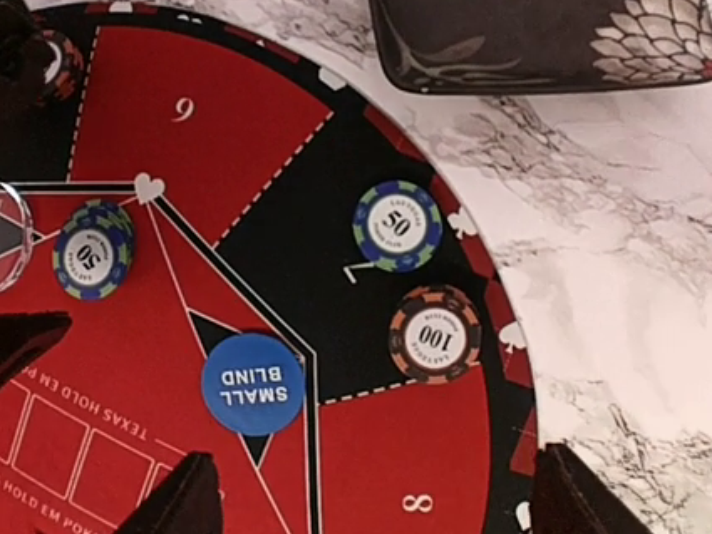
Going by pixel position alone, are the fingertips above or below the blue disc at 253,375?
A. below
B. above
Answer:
A. below
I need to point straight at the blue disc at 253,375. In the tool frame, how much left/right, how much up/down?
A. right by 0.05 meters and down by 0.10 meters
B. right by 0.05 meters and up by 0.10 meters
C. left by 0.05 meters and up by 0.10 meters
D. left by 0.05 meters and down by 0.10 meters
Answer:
D. left by 0.05 meters and down by 0.10 meters
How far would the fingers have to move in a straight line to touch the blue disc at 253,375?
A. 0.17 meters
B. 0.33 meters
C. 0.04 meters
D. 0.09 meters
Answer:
A. 0.17 meters
